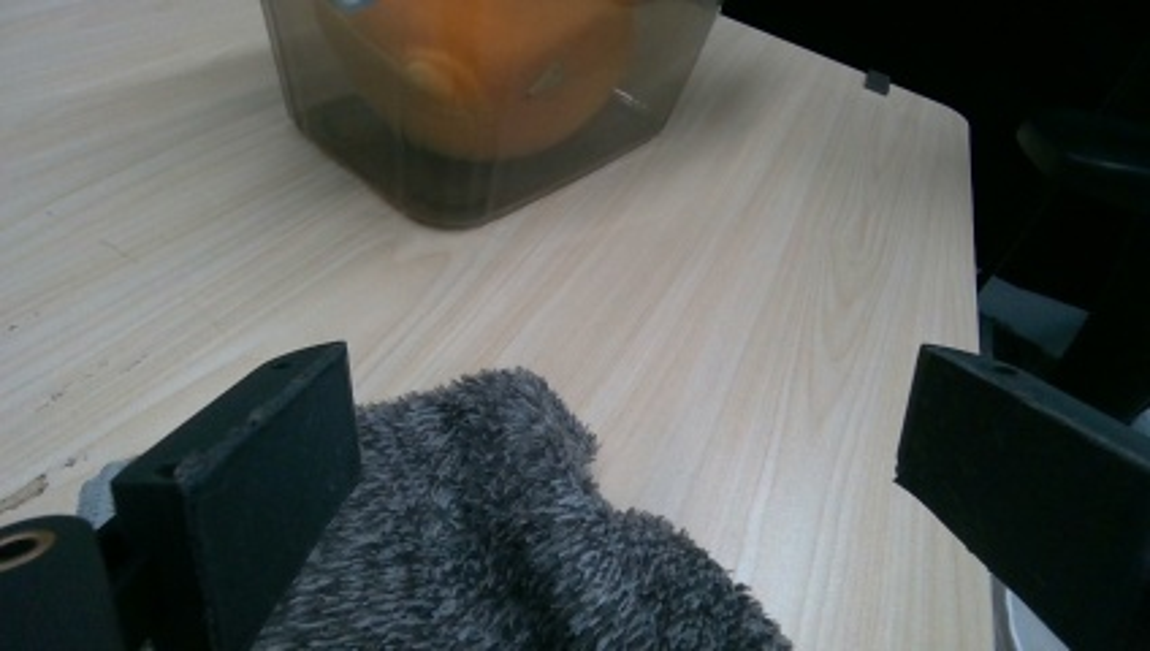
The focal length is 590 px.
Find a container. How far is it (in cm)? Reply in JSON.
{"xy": [476, 123], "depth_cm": 22.5}
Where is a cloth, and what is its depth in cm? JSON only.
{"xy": [516, 541], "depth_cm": 13.9}
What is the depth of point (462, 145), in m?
0.232
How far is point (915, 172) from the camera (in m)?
0.410
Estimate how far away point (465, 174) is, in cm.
24.3
